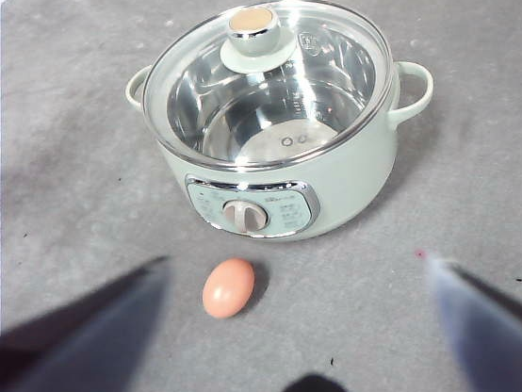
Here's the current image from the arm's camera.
> Can you estimate how wide the pot at (284, 181) actually is? (Unit: mm)
239 mm
> Before I pick it up, is the egg at (228, 287) wider than 91 mm?
No
> If I'm looking through this camera, how far away is the egg at (228, 287)? (Unit: mm)
386 mm
> distance from camera to the pot at (284, 181)? (Unit: mm)
345 mm
